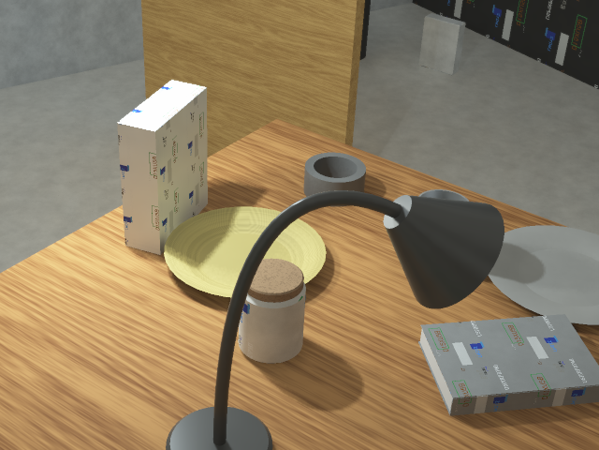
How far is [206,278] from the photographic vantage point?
1382 mm

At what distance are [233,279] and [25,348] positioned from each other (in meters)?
0.316

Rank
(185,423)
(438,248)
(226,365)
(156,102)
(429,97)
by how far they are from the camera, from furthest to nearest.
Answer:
(429,97) → (156,102) → (185,423) → (226,365) → (438,248)

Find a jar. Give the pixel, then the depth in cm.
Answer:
(273, 313), 118.8 cm

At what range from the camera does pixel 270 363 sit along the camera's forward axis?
1234 millimetres

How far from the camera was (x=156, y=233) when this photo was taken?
142.1 cm

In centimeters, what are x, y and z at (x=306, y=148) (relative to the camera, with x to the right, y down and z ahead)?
(1.3, -14.4, 175.8)

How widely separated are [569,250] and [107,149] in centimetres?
220.6

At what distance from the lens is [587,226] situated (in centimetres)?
307.5

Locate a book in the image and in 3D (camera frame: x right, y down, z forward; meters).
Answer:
(509, 364), at (0.276, 0.182, 1.218)

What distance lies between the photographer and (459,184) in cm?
327.2

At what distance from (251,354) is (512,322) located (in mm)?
367

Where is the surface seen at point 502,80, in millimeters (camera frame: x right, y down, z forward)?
(886, -632, 4058)

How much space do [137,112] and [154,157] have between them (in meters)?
0.079

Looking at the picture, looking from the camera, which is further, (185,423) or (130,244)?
(130,244)

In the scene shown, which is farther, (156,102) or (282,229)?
(156,102)

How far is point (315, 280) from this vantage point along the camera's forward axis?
1.404 metres

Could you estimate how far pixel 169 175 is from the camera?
140.5 cm

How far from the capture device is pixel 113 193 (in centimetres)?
311.0
